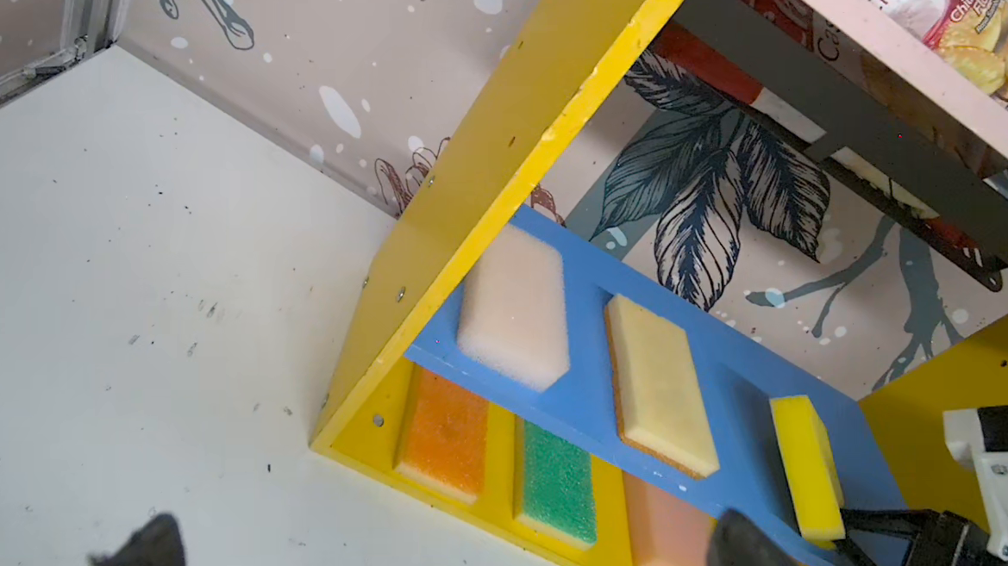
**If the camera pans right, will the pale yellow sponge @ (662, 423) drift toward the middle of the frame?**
yes

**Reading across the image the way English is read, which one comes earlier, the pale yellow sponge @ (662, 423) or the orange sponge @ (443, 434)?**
the orange sponge

